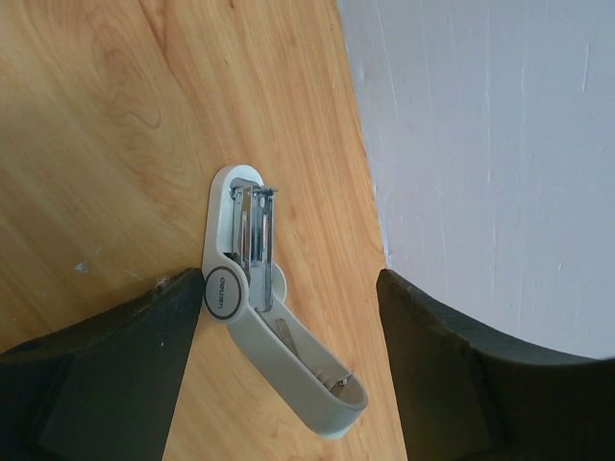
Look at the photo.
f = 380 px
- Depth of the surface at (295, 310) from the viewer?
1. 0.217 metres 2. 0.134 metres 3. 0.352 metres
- 1. 0.217 metres
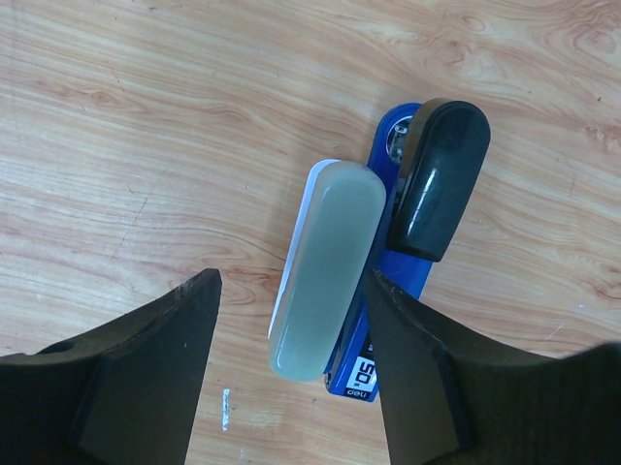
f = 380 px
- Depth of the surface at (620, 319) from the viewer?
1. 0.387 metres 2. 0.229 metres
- 2. 0.229 metres
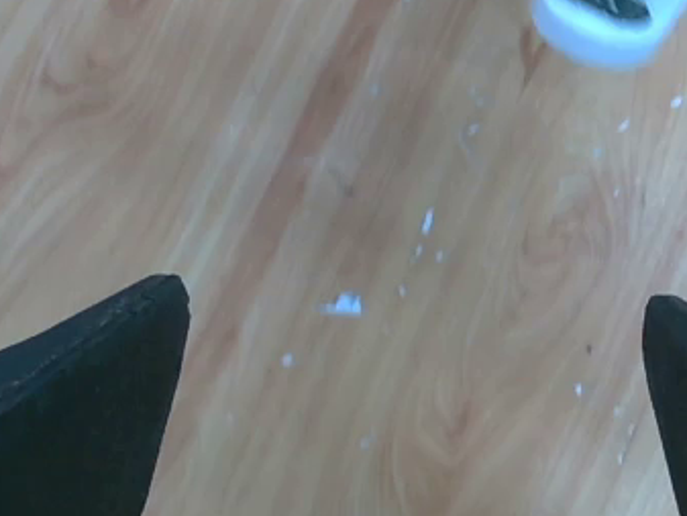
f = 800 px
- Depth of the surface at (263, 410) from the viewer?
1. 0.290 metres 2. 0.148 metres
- 1. 0.290 metres
